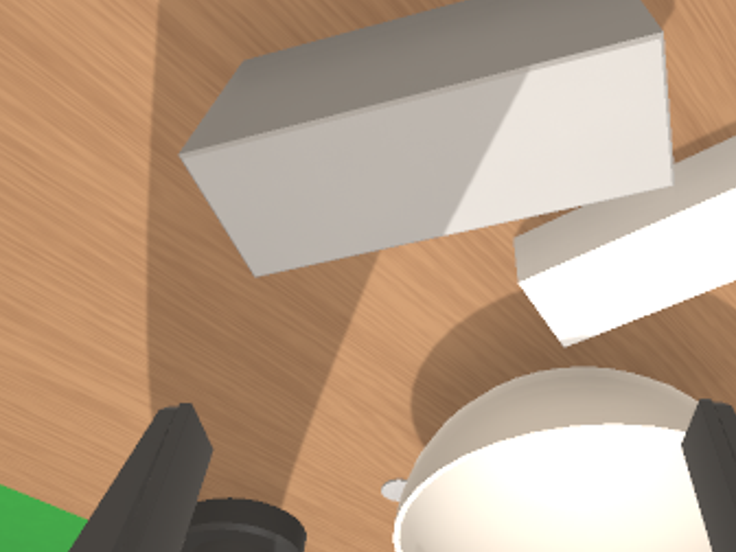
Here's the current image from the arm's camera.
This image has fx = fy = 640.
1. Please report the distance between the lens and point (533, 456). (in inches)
Around 15.2 inches.
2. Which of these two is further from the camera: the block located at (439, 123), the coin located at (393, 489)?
The coin.
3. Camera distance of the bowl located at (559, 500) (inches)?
Around 15.6 inches.
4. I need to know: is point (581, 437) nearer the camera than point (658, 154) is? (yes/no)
No.
